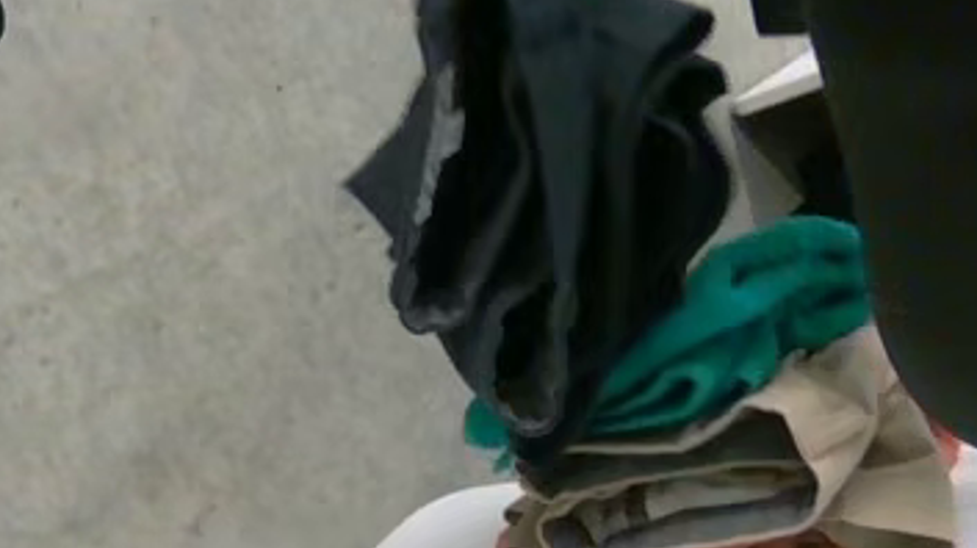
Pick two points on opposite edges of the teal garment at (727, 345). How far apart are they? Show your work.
True size ≈ 6.2 cm
Edge pixels: (690, 283), (754, 390)
Size in the image = √((754 − 690)² + (390 − 283)²) = 125 px
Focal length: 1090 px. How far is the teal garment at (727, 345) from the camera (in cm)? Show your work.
Depth = focal length × true size / size in the image = 1090 × 6.2 / 125 = 54.1 cm
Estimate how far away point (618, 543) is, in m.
0.57
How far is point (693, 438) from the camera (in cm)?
53.6
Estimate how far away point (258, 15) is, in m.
0.96
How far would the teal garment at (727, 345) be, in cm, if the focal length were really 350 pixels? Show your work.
Depth = focal length × true size / size in the image = 350 × 6.2 / 125 = 17.4 cm
